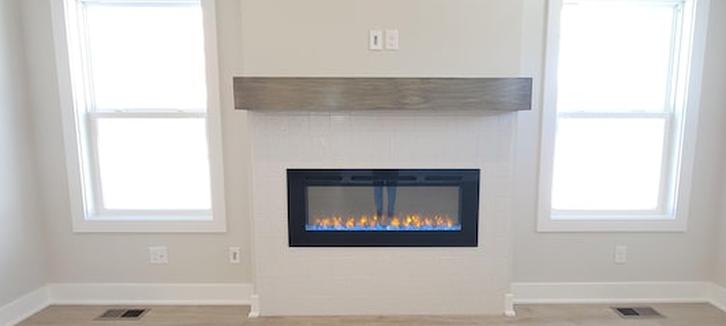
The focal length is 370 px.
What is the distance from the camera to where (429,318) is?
90.9 inches

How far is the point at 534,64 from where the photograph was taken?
2.28m

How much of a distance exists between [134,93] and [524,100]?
2.51 meters

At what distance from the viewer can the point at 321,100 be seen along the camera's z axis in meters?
2.11

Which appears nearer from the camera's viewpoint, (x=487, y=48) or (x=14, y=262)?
(x=487, y=48)

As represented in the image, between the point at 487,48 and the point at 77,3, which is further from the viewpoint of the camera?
the point at 77,3

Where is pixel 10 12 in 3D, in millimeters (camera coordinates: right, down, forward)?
(-2114, -907, 2353)

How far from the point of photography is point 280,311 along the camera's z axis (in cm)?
241

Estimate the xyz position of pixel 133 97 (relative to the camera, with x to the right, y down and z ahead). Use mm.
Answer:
(-1528, -441, 2569)

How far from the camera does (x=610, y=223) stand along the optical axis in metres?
2.41

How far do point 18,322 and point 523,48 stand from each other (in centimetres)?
357

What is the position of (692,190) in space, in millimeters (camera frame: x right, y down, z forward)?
(2229, 184, 2344)

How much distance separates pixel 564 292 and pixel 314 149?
197 cm

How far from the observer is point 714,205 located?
2.34 m

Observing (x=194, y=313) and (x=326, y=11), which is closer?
(x=326, y=11)

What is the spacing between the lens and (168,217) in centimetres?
260

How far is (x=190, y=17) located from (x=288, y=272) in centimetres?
177

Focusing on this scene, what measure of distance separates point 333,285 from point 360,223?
0.43m

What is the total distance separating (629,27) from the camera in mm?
2308

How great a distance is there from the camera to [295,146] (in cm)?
227

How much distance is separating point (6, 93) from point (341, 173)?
206 centimetres
